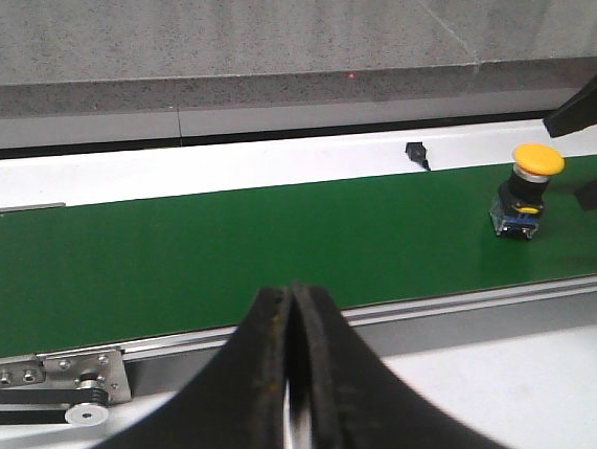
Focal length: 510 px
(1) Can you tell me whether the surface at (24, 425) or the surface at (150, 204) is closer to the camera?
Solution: It's the surface at (24, 425).
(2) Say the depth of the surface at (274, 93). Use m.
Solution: It's about 0.606 meters away.
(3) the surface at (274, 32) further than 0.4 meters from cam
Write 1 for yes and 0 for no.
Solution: 1
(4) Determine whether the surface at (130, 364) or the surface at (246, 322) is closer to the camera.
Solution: That would be the surface at (246, 322).
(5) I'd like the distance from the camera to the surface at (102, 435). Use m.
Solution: That's 0.374 meters.
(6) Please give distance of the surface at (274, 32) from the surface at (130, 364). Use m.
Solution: 0.465 meters
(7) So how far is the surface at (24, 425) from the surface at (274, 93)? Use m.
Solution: It comes to 0.414 meters.
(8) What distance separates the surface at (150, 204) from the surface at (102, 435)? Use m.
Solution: Roughly 0.187 meters.
